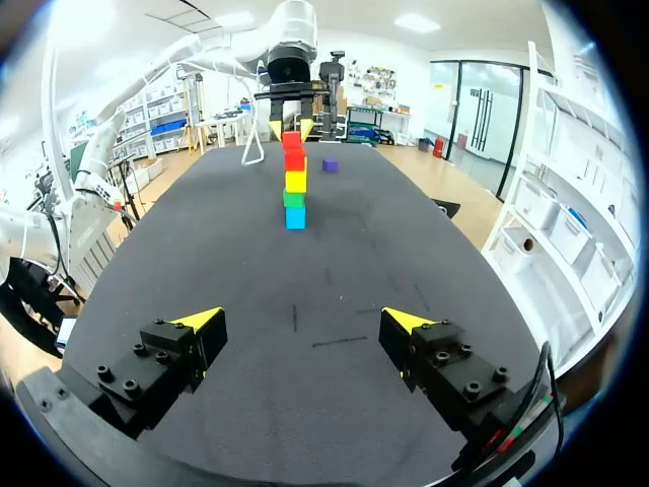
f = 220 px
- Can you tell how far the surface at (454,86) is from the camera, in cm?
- roughly 289.2 centimetres
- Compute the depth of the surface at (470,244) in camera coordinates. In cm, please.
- roughly 33.0 centimetres
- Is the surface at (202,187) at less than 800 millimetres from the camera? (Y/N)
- Y
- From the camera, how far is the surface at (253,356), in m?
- roughly 0.181 metres
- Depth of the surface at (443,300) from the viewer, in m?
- roughly 0.235 metres
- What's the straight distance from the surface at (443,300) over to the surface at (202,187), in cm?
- roughly 55.2 centimetres
